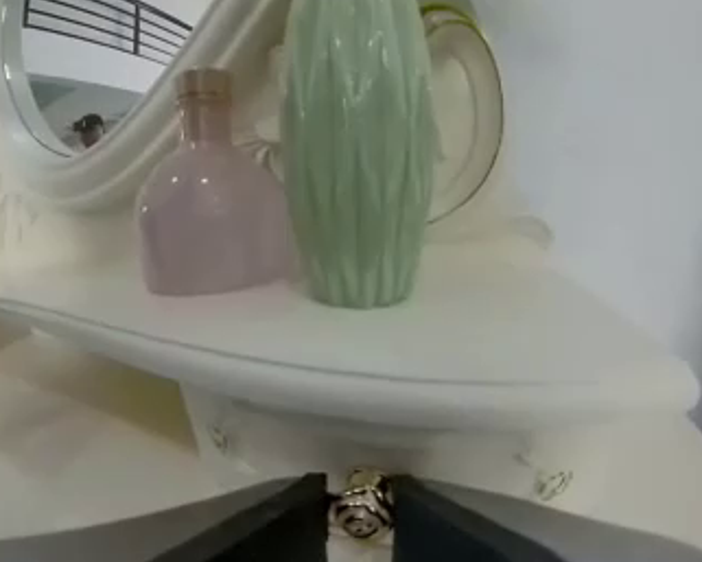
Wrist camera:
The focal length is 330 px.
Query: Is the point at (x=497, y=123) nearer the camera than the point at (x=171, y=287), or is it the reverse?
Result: point at (x=171, y=287)
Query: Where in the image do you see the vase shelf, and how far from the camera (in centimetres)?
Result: (x=552, y=355), 8.3 cm
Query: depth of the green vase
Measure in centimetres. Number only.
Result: 9.6
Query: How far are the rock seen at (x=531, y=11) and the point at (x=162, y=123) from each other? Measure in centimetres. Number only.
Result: Rock not visible.
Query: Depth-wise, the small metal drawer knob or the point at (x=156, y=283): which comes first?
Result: small metal drawer knob
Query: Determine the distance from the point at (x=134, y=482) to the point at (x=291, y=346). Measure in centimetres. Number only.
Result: 14.3
